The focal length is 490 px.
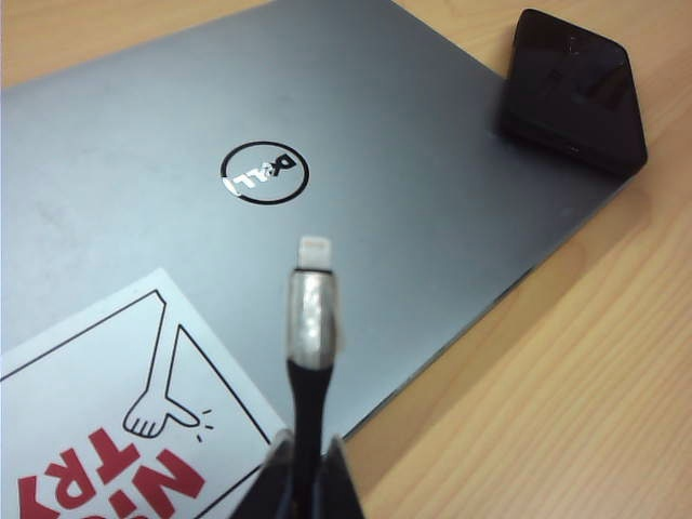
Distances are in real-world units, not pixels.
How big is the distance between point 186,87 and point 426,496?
0.725 ft

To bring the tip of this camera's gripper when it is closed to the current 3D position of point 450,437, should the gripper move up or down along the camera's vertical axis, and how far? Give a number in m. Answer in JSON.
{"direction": "down", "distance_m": 0.030}

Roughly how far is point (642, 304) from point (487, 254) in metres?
0.086

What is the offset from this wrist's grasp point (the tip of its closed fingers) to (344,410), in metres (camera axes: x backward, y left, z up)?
(-0.076, -0.005, -0.014)

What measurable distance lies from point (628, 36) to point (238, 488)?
0.424m

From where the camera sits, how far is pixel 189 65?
264mm

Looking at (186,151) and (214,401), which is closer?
(214,401)

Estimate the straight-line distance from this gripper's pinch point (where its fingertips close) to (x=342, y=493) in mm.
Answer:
17

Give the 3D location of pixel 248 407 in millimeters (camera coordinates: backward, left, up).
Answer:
(-167, 36, -50)

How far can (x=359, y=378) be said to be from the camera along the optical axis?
17.8 centimetres

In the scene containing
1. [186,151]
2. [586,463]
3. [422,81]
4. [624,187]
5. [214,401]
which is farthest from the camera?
[422,81]

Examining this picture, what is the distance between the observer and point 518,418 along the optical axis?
0.198m

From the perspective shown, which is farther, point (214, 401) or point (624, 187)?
point (624, 187)

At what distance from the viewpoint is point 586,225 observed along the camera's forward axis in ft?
0.867

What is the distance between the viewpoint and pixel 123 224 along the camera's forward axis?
20.1 centimetres

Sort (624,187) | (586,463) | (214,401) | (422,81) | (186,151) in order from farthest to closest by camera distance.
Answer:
(422,81)
(624,187)
(186,151)
(586,463)
(214,401)

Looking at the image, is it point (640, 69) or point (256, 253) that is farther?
point (640, 69)

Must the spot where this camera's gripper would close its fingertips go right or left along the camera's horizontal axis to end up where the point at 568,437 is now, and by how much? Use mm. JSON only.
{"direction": "right", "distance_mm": 94}

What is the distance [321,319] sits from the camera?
3.72 inches

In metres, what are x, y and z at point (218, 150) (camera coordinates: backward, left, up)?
(-0.232, 0.064, 0.052)

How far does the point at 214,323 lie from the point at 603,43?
0.326 metres

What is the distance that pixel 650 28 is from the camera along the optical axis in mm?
400

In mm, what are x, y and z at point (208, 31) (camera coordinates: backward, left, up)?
(-282, 84, 131)

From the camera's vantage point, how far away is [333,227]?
0.706 ft

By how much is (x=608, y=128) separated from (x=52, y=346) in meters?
0.277

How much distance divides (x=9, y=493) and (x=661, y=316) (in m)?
0.269

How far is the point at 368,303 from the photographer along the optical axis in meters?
0.197
